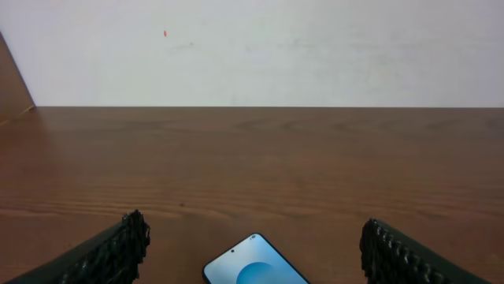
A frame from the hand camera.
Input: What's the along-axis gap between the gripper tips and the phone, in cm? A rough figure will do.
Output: 11
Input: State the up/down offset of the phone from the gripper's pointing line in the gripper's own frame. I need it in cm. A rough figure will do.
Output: down by 15
